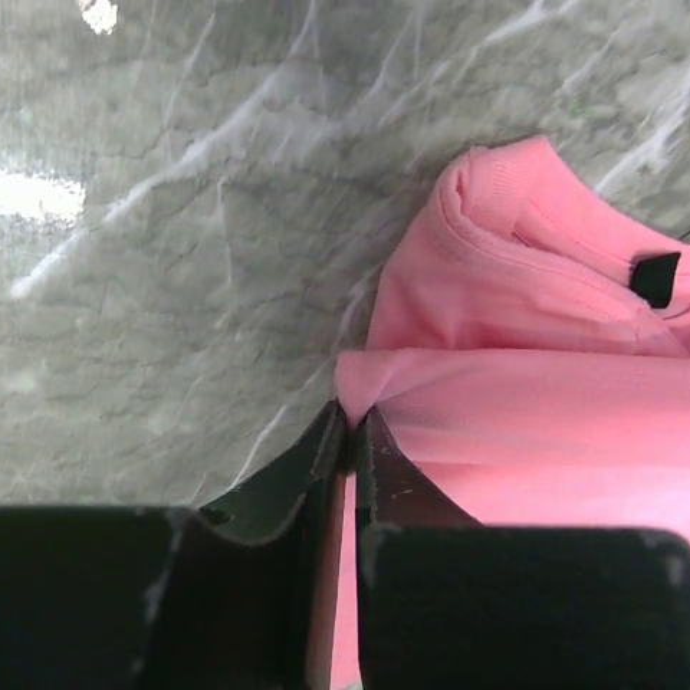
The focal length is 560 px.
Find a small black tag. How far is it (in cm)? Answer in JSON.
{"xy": [654, 273], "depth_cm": 17.9}
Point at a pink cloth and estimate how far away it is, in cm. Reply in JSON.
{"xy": [555, 401], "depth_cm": 16.4}
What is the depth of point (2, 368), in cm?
14.2
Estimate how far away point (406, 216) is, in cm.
15.1
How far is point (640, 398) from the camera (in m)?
0.17
